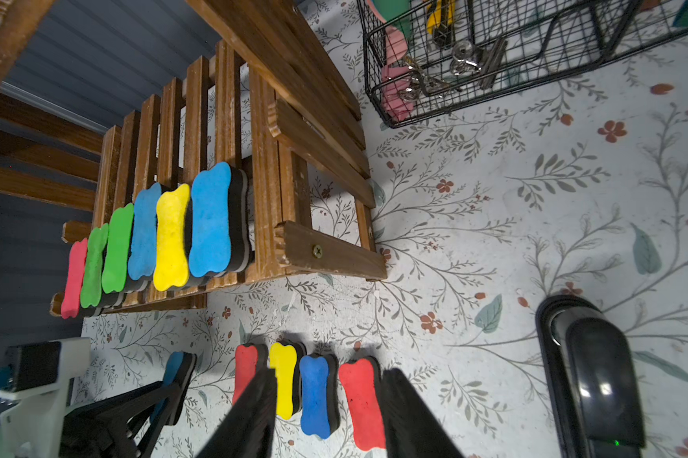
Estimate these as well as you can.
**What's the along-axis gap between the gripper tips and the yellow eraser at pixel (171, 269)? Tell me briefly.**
The axial distance from the jaws to the yellow eraser at pixel (171, 269) is 9.3 cm.

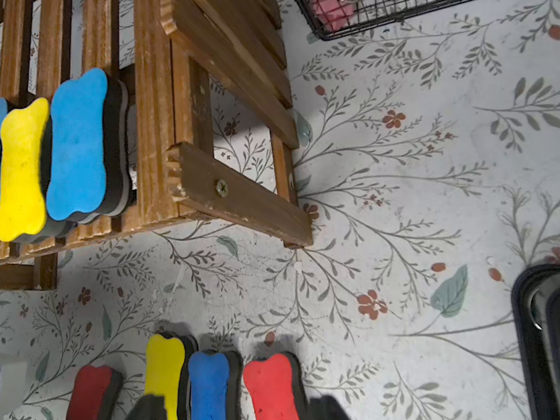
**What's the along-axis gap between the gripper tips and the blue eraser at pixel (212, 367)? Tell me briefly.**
The axial distance from the jaws to the blue eraser at pixel (212, 367) is 14.6 cm.

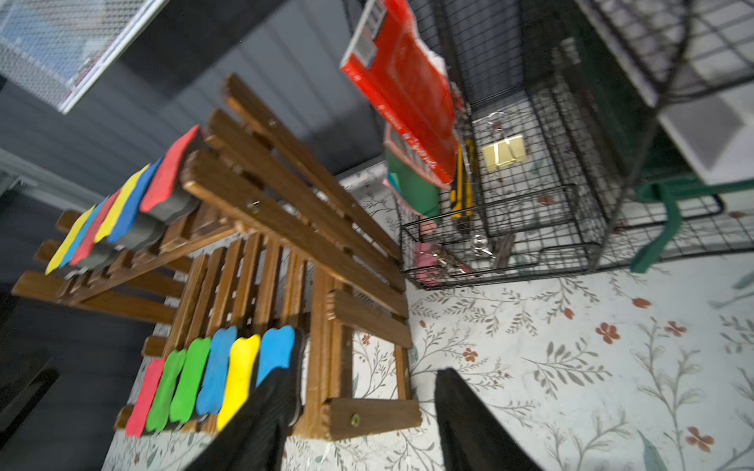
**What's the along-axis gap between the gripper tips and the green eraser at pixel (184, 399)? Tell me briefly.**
The axial distance from the jaws to the green eraser at pixel (184, 399) is 10.2 cm.

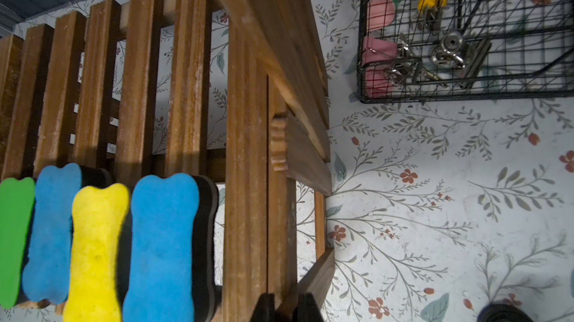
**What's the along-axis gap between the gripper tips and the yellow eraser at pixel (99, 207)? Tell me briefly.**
The axial distance from the jaws to the yellow eraser at pixel (99, 207) is 4.4 cm.

